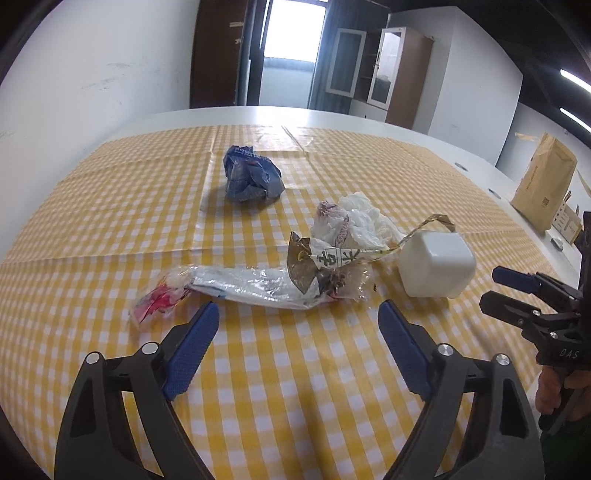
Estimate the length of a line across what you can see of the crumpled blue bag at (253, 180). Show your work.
True span ~ 5.7 cm
Endpoints: (253, 200), (254, 151)
Apparent span = sqrt((254 - 253)**2 + (200 - 151)**2) = 49 px
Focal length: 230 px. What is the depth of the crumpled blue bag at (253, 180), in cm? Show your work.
Distance from the camera = focal length * true span / apparent span = 230 * 5.7 / 49 = 26.8 cm
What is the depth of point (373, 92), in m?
2.152
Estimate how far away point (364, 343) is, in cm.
16.4
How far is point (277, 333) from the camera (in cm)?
16.2
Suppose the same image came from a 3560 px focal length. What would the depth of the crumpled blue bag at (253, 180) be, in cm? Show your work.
Distance from the camera = focal length * true span / apparent span = 3560 * 5.7 / 49 = 414.1 cm
